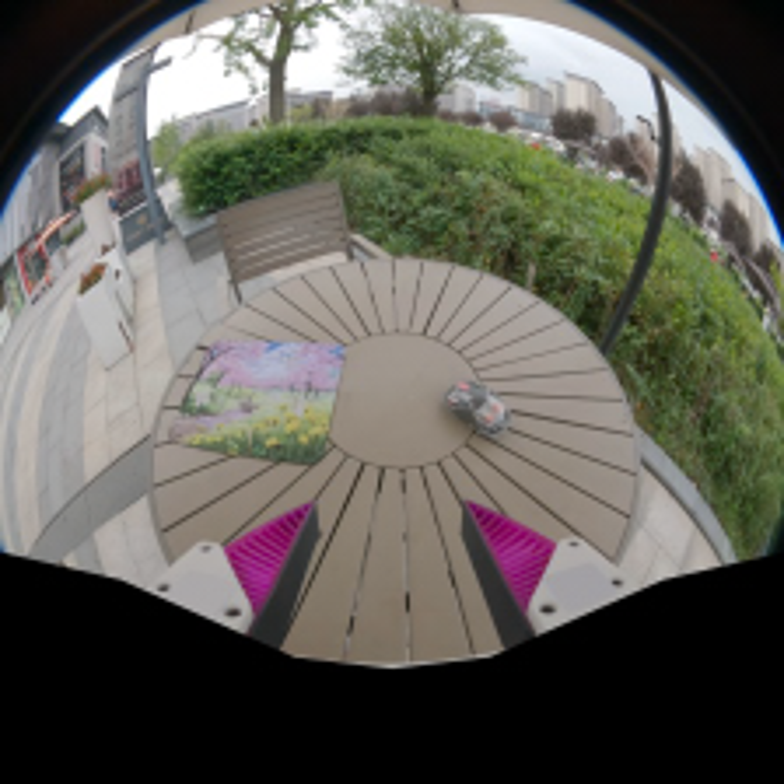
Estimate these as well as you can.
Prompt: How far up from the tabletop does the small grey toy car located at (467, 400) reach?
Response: approx. 0.029m

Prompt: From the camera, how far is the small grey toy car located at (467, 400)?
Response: approx. 0.418m

